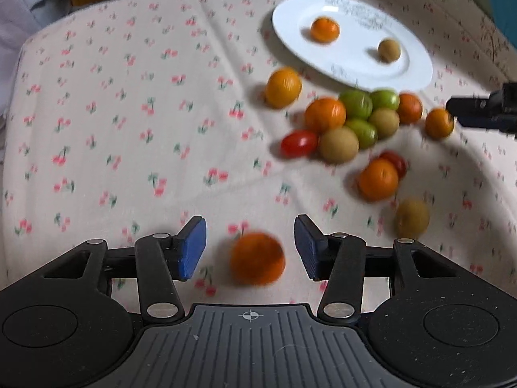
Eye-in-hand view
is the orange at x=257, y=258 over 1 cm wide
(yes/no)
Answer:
Yes
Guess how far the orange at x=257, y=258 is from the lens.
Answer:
15.8 cm
